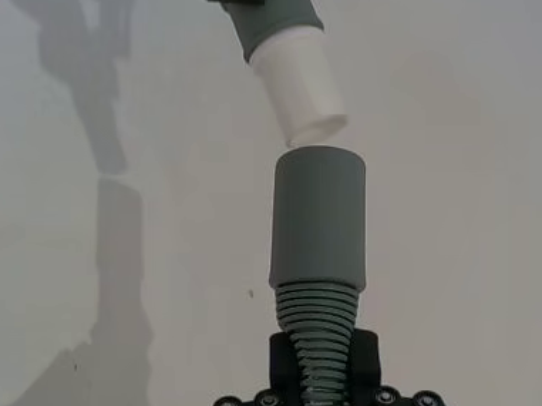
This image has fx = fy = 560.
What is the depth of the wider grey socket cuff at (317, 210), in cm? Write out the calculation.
Physical size ≈ 4.0 cm
Endpoints: (317, 147), (317, 279)
Size in pixels = 279 − 147 = 132 px
Distance = focal length × physical size ÷ size in pixels = 560 × 4.0 ÷ 132 = 17.0 cm
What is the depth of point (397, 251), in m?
0.483
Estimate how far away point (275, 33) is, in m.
0.176
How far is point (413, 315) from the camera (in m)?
0.473
